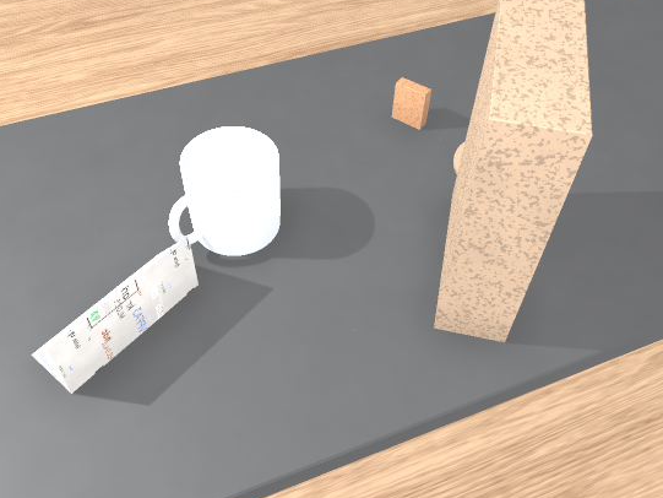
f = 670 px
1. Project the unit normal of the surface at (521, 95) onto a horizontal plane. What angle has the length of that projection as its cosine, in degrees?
90
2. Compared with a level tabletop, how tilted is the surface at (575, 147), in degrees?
90
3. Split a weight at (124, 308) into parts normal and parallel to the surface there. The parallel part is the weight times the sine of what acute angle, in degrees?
90
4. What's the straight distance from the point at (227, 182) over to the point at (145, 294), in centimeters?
18
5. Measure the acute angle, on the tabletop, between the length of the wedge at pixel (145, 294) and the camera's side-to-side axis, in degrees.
51
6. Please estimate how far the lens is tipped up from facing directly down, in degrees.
39
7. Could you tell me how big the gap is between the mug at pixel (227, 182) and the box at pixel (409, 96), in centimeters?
20
